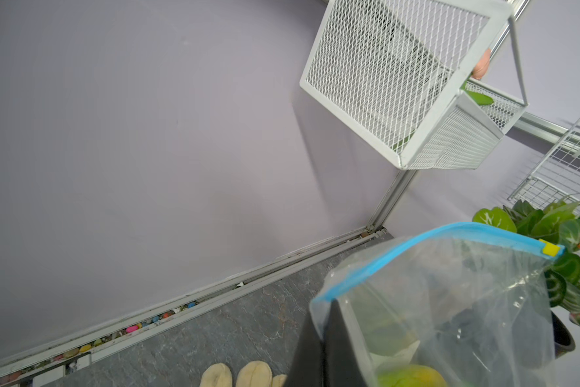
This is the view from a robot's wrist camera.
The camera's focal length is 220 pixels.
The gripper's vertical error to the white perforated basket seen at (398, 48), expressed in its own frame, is four inches up.
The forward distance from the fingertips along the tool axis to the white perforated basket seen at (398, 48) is six inches.
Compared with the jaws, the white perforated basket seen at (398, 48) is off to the right.
